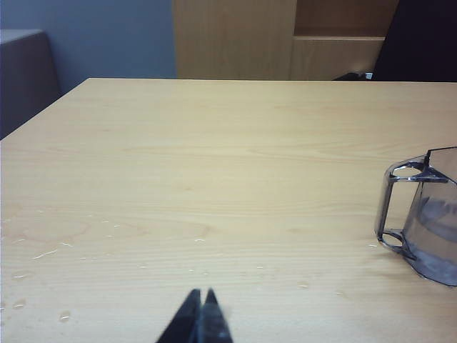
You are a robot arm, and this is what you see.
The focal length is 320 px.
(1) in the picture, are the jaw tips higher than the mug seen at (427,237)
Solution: no
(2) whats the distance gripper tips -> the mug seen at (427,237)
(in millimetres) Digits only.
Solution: 256
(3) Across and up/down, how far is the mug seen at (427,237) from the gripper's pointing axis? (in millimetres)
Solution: right by 174 / down by 106
